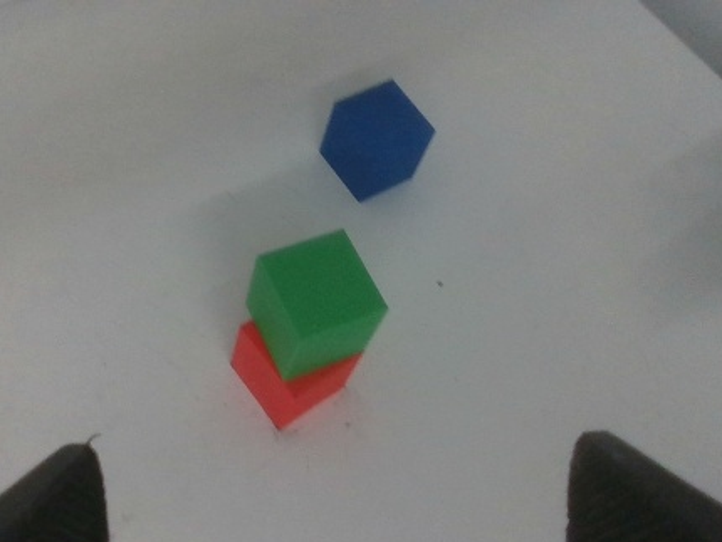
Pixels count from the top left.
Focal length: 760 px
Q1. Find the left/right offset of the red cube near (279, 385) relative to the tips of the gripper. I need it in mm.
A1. 19mm left

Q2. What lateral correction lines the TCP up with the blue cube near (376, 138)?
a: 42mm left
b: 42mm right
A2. b: 42mm right

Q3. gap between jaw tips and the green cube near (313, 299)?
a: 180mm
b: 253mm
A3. b: 253mm

